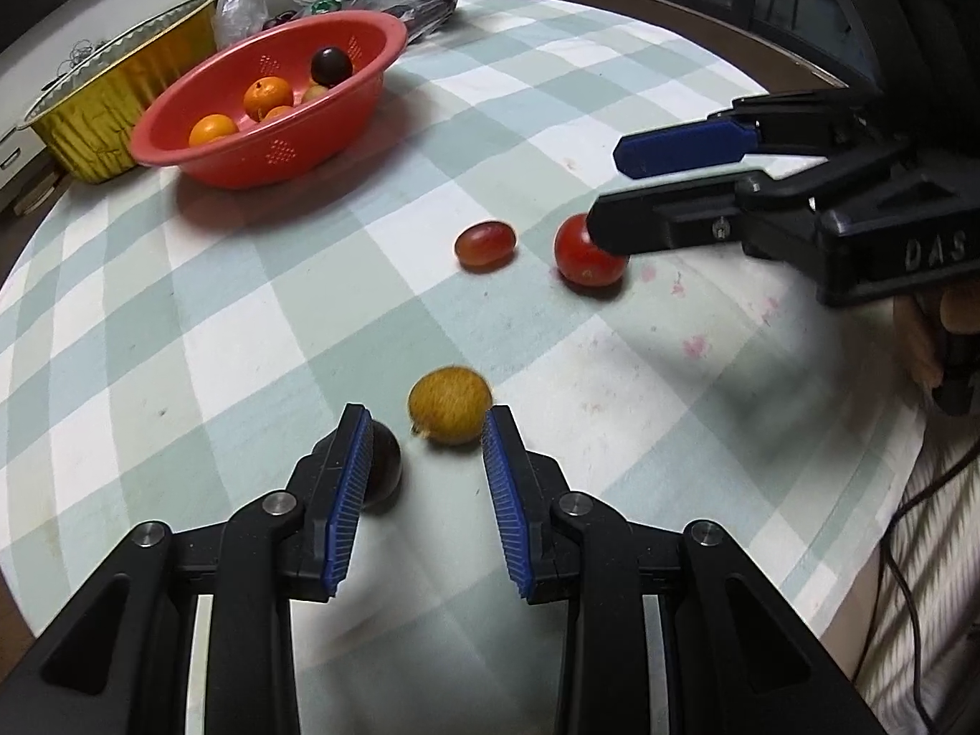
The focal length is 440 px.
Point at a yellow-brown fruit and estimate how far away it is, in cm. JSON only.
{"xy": [449, 406], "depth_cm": 13.4}
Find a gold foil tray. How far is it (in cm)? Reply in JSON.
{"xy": [103, 85], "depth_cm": 24.7}
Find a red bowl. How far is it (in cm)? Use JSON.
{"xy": [368, 31], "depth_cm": 27.3}
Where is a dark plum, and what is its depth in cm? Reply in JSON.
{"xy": [384, 465], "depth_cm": 12.9}
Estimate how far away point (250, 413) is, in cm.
16.8
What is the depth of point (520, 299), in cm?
17.9
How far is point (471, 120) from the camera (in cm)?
26.2
